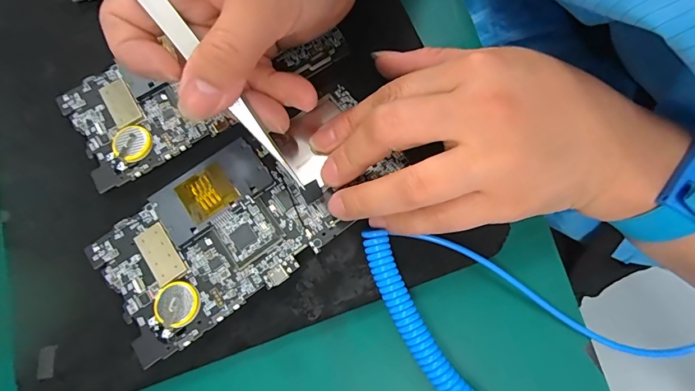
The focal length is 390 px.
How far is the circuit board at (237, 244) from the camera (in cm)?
19.2
